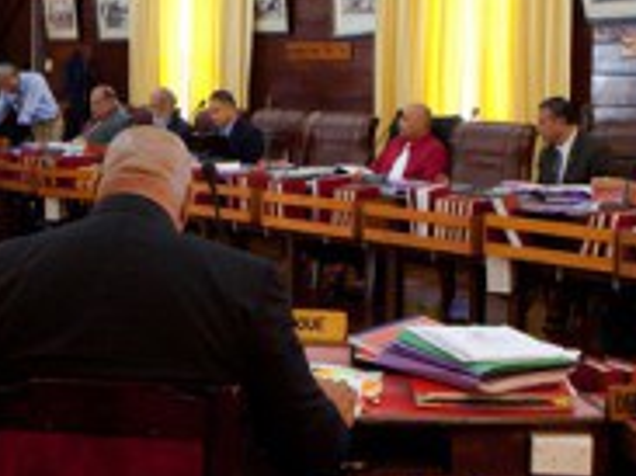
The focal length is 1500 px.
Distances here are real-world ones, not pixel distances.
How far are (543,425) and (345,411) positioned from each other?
1.20 feet

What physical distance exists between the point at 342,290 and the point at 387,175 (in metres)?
0.65

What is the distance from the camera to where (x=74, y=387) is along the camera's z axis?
6.50 ft

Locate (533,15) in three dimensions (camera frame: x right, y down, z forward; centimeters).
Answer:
(124, -130, 895)

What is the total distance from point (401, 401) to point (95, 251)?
73 centimetres

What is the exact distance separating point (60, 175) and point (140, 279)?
7.15 meters

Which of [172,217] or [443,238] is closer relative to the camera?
[172,217]

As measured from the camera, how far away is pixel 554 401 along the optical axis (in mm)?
2682

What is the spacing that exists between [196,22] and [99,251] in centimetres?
960

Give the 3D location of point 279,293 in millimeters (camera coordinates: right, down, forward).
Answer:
(-57, 80, 2197)

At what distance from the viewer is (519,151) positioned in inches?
311

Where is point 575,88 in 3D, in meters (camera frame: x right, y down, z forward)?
(1.45, -0.86, 8.85)

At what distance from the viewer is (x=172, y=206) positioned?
2.36m

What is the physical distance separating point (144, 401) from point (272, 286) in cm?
30

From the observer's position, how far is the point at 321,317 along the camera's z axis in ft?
10.1

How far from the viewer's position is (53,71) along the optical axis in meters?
13.4

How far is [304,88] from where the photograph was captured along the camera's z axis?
424 inches

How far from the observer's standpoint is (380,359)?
2.89 m

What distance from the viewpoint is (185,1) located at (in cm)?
1171
